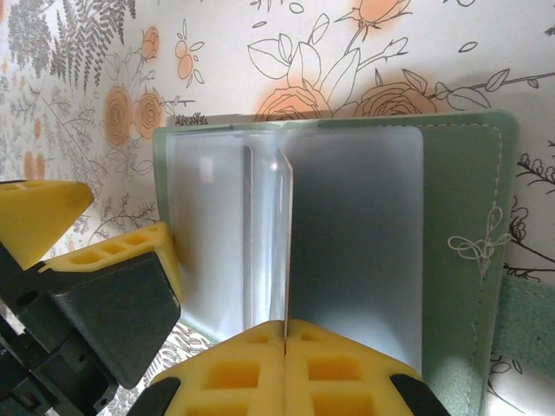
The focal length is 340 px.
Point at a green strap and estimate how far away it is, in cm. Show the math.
Location: (525, 328)
Endpoints: (523, 362), (535, 283)
Span in the image = √((535 - 523)² + (362 - 283)²) = 80 px
True span ≈ 2.1 cm
Distance = focal length × true span / span in the image = 340 × 2.1 / 80 = 8.9 cm
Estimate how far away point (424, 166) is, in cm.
9.7
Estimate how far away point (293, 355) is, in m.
0.07
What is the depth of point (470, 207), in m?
0.09
